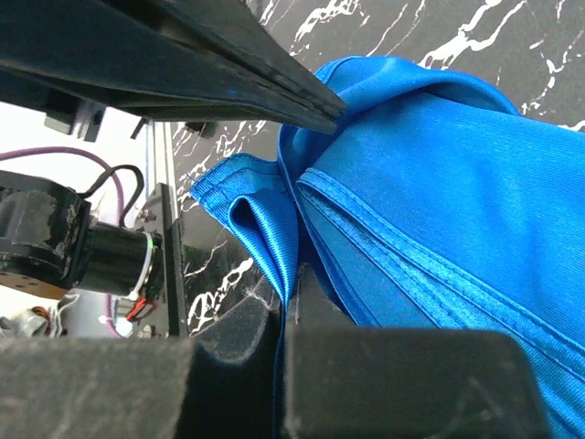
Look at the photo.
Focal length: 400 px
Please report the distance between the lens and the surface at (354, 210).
0.162 meters
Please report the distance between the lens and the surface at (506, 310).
0.123 meters
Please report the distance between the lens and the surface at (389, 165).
0.169 meters
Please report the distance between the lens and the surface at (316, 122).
0.145 meters
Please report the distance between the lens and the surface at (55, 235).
0.305 meters
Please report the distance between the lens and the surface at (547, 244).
0.120 meters
